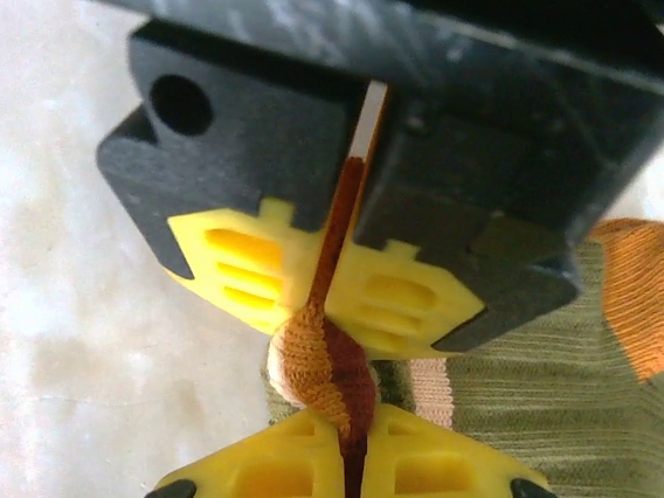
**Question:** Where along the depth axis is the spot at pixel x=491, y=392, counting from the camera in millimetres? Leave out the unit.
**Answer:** 116

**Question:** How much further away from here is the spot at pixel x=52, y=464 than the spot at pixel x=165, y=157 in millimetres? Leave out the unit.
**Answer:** 52

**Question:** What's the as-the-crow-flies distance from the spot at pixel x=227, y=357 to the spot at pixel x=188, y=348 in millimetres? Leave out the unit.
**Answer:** 10

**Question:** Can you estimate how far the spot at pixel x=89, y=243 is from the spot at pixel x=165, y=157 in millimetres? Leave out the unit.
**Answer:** 77

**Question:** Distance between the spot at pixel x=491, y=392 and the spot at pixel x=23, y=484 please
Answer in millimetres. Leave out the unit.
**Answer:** 110

